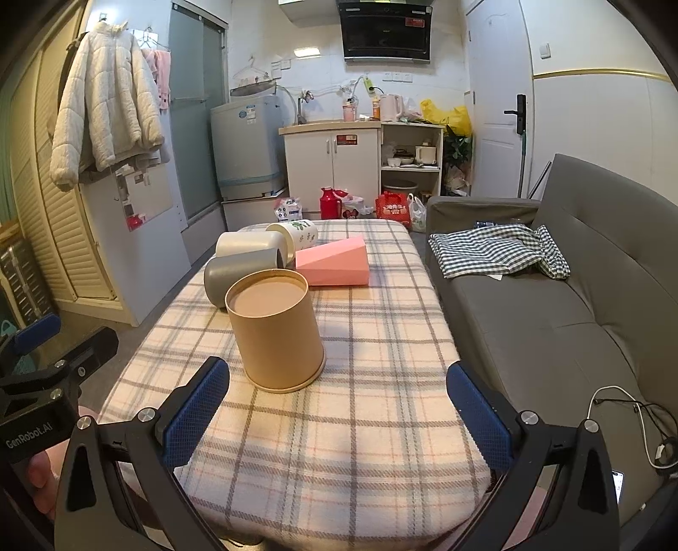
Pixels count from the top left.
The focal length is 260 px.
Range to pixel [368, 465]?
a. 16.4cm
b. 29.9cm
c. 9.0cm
a. 16.4cm

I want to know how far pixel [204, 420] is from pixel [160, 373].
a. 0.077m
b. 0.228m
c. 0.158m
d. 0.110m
b. 0.228m

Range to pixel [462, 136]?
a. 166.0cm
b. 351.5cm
a. 166.0cm

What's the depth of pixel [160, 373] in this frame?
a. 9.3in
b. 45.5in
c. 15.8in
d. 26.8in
a. 9.3in

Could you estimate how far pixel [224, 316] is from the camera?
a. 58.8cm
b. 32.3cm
b. 32.3cm

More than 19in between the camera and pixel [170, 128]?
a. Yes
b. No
a. Yes

